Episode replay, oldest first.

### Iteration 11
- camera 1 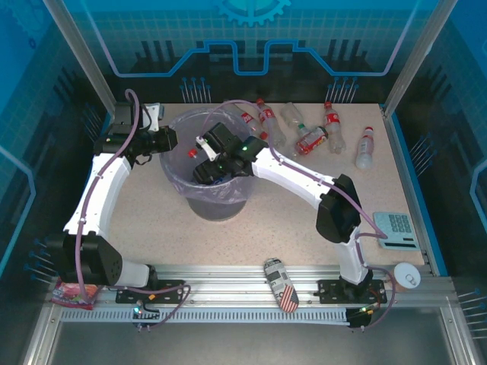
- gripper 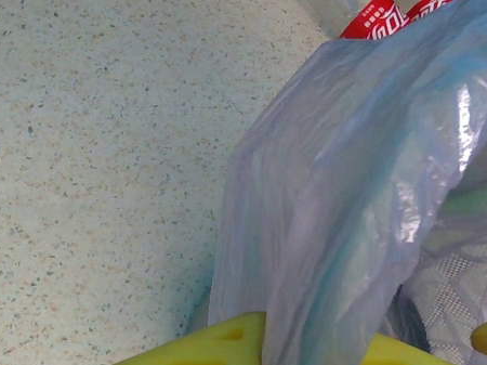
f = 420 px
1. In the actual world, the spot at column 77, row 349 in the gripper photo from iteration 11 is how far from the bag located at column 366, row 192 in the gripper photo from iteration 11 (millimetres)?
Roughly 296 mm in a straight line.
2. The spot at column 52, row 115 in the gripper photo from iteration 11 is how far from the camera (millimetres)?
That's 341 mm.

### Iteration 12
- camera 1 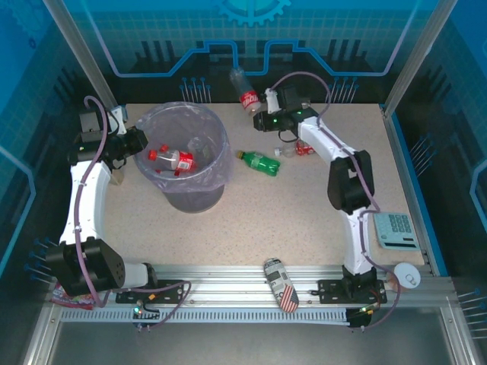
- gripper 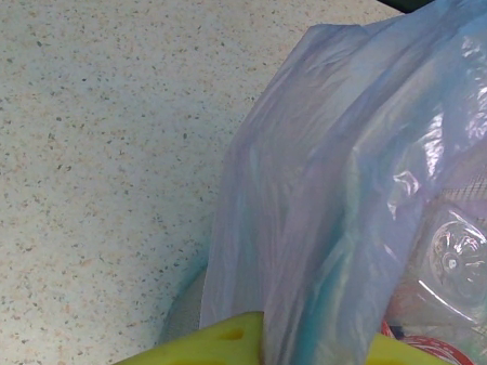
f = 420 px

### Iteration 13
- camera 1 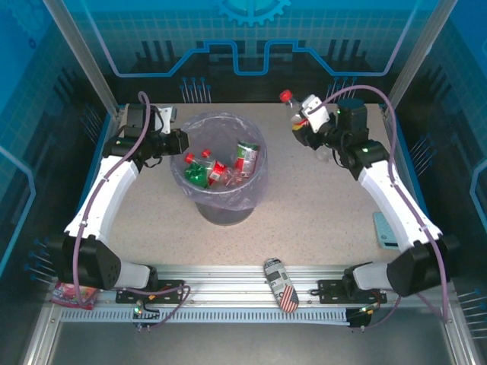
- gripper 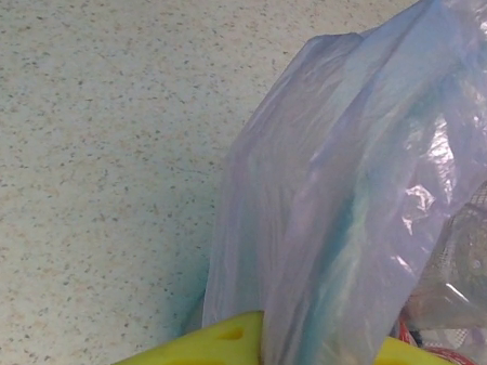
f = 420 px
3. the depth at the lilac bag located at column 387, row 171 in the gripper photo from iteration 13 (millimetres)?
Roughly 61 mm from the viewpoint.
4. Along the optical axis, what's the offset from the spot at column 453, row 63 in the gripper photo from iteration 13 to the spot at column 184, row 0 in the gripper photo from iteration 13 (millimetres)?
Close to 337 mm.
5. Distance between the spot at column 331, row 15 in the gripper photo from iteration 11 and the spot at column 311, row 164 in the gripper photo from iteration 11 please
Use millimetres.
371 mm or so.
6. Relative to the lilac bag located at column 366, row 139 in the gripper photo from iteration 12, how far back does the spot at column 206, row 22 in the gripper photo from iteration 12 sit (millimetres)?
I'd say 345 mm.
